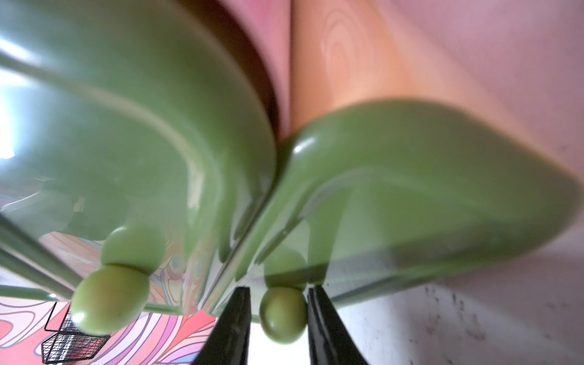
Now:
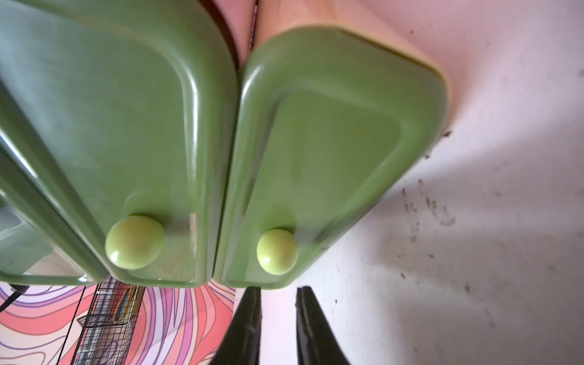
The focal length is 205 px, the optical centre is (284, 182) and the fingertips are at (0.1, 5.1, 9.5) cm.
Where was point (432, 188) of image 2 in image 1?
[463, 287]
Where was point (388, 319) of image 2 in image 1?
out of view
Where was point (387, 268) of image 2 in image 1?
[394, 344]
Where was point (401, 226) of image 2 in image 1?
[417, 307]
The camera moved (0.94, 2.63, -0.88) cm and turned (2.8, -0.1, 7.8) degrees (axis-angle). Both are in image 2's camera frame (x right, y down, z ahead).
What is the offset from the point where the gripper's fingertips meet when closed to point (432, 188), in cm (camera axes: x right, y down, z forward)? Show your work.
Match in image 1: (463, 287)
Lens distortion: small
Without the rotation = (463, 287) rotated by (-2.8, 0.1, -7.8) degrees = (482, 274)
Disparity in y = 274 − 188 = 86 px
Pixels from centre = 274 − 182 = 92 px
Depth = (focal length × move down − pixels from centre × move ahead) / disparity = (205 × 2.63 − 92 × (-0.88)) / 86 = (539.15 − (-80.96)) / 86 = 620.11 / 86 = 7.2 cm
Right of the camera = (x − centre x) × depth / focal length = (432 − 284) × 7.2 / 205 = 5.2 cm
Down from the camera = (y − centre y) × depth / focal length = (188 − 182) × 7.2 / 205 = 0.2 cm
From the fingertips = (right, down, depth) − fingertips = (5.2, 0.2, 7.2) − (0.1, 5.1, 9.5) = (5.1, -4.9, -2.3) cm
Would the fingertips close on that exact spot? no
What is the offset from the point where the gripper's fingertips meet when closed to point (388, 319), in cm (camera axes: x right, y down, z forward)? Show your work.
Match in image 1: out of view, so can't triangulate
Depth by eye ≈ 8.9 cm
Right of the camera ≈ 4.6 cm
Down from the camera ≈ 5.6 cm
From the fingertips = (right, down, depth) − fingertips = (4.6, 5.6, 8.9) − (0.1, 5.1, 9.5) = (4.5, 0.5, -0.6) cm
Would the fingertips close on that exact spot? maybe
